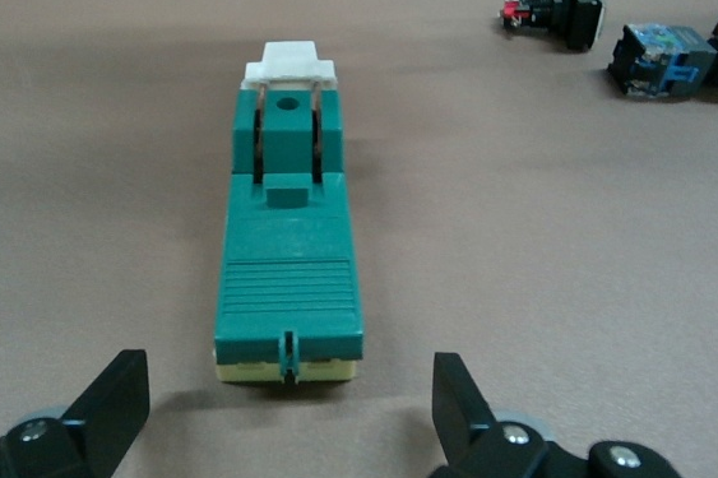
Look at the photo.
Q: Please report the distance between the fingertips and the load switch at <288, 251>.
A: about 4.4 centimetres
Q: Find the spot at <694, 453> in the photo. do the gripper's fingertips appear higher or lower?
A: higher
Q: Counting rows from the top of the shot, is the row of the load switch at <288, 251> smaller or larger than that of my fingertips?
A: smaller
